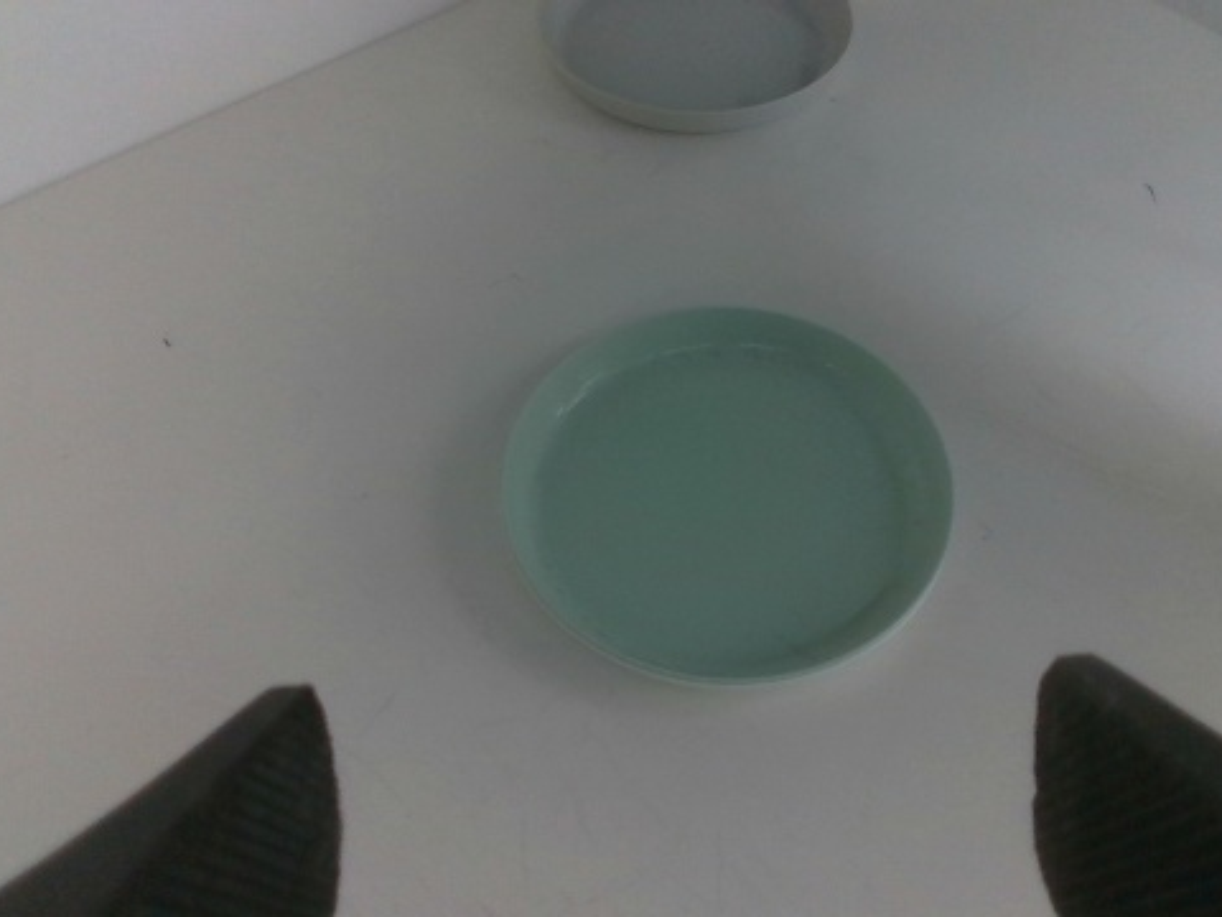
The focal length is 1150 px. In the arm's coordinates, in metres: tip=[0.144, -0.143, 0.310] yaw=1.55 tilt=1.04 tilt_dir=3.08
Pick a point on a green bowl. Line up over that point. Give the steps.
Green bowl: at (729, 485)
Spot straight below the gripper: below the picture
Gap right in the picture ≈ 0.041 m
Gap up in the picture ≈ 0.246 m
Picture right, in the arm's axes = (cos(yaw), sin(yaw)) = (cos(1.55), sin(1.55)) = (0.021, 1.000)
Picture up, in the arm's axes = (-sin(yaw), cos(yaw)) = (-1.000, 0.021)
Move = gap right * picture right + gap up * picture up = 0.041 * (0.021, 1.000) + 0.246 * (-1.000, 0.021) = (-0.245, 0.046) m
Target = tip + move = (0.144, -0.143) + (-0.245, 0.046) = (-0.101, -0.097) m
Length of the move = sqrt((-0.245)^2 + 0.046^2) = 0.249 m
Already lined up (within 0.02 m)? 0.249 >= 0.02, so no
